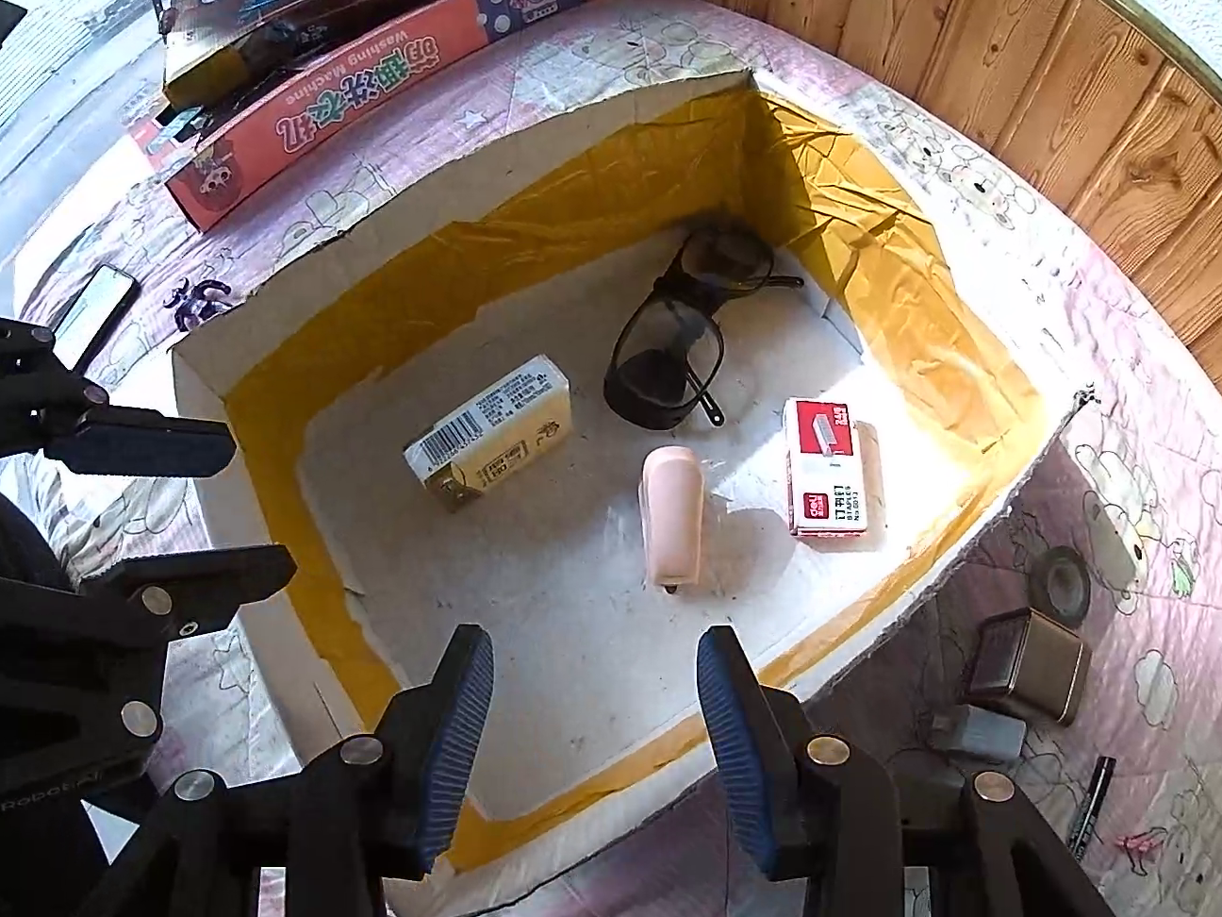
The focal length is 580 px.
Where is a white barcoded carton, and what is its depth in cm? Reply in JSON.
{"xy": [490, 431], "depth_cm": 23.6}
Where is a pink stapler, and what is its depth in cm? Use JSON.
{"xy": [671, 516], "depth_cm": 24.5}
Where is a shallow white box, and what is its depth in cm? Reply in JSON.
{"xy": [203, 379], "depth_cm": 19.6}
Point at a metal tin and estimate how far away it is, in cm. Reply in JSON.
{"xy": [1032, 667], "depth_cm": 20.4}
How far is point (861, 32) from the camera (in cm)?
38.1
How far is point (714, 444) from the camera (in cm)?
29.0
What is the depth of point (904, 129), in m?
0.38
